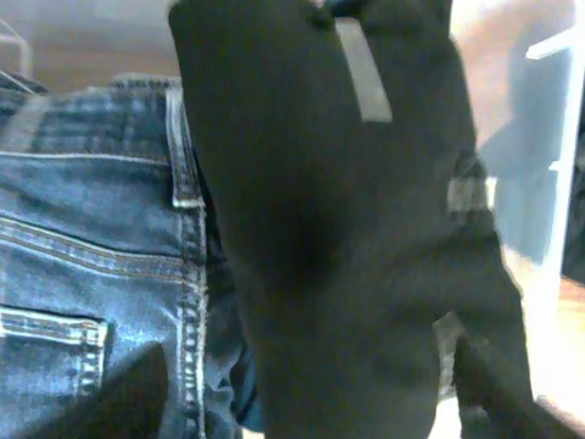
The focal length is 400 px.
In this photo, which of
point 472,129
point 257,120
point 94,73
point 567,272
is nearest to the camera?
point 257,120

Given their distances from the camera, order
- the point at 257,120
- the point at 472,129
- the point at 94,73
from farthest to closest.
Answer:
1. the point at 94,73
2. the point at 472,129
3. the point at 257,120

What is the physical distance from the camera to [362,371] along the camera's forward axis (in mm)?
151

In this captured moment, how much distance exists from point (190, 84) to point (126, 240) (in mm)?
74

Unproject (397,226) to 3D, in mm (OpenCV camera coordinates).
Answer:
(41, 3, 155)

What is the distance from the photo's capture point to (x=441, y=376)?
0.523 feet

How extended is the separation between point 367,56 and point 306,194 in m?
0.06

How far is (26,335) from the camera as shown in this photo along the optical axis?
0.591 feet

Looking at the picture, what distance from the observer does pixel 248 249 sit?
154mm

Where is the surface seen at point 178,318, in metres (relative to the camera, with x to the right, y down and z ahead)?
(-0.052, 0.045, 0.179)

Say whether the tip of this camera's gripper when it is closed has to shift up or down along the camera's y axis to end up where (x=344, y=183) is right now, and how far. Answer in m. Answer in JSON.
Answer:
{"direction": "up", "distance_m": 0.048}

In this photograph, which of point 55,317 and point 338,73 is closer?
point 338,73

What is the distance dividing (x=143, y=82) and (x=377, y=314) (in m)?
0.15

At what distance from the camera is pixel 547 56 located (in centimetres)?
17.8

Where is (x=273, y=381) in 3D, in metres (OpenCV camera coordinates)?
(-0.007, 0.063, 0.154)

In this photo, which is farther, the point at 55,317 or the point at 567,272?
the point at 567,272

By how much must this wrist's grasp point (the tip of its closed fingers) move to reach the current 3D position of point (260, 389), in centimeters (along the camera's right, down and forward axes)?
(-1.3, 3.3, 6.3)

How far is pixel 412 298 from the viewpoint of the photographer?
6.17 inches

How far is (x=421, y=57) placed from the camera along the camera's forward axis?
0.551 ft

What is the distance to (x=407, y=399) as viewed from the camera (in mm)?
153

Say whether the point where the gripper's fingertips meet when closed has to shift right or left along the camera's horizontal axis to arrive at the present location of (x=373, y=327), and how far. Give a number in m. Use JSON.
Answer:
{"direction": "right", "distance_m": 0.031}

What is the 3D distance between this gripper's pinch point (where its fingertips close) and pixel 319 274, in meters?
0.06

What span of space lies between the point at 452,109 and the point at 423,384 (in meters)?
0.11

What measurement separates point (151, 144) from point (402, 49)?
4.66 inches

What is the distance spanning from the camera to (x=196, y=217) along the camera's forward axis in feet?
0.59

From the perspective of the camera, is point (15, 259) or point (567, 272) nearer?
point (15, 259)

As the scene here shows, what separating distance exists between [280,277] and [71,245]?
0.322 ft
